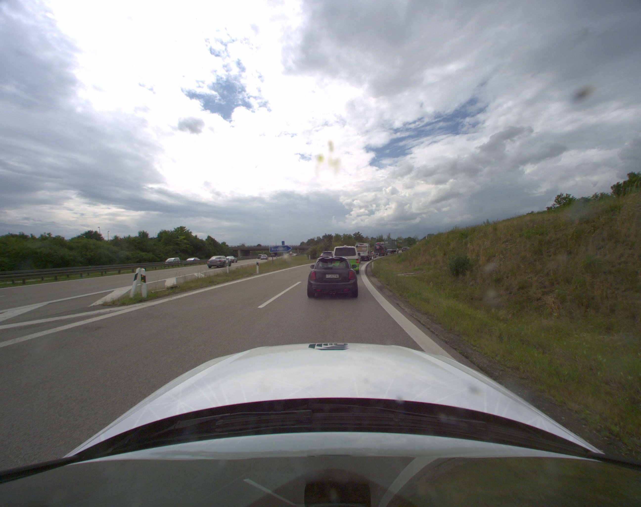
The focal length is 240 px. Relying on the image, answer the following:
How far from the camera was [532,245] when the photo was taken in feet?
31.4

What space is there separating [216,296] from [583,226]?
13327 mm

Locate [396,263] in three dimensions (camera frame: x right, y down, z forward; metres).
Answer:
(8.25, 1.33, 27.52)

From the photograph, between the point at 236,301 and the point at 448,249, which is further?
the point at 448,249

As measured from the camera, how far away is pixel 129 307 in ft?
23.4

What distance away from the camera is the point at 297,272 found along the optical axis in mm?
18413

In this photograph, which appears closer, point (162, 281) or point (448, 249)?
point (162, 281)

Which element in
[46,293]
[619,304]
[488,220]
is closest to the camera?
[619,304]

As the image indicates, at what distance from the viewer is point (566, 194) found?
5244cm

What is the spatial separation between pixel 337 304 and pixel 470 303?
15.2ft

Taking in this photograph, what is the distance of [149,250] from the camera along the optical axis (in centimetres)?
6110

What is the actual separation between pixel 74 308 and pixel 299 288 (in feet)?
23.4

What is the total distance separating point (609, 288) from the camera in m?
5.72

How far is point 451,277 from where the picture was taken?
12.1m

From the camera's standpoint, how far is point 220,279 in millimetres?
13377

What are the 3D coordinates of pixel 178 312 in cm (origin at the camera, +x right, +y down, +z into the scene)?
(-393, 159, 642)

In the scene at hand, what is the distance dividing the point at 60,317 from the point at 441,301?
33.3 ft

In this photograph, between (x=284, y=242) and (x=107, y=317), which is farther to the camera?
(x=284, y=242)

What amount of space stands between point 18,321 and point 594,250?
15.6 meters

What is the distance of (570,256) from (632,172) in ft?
166

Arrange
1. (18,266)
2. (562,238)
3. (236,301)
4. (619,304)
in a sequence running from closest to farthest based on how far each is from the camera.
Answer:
1. (619,304)
2. (236,301)
3. (562,238)
4. (18,266)

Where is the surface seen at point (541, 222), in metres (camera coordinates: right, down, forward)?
(9.87, -1.32, 10.92)

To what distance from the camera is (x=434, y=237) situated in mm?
25128
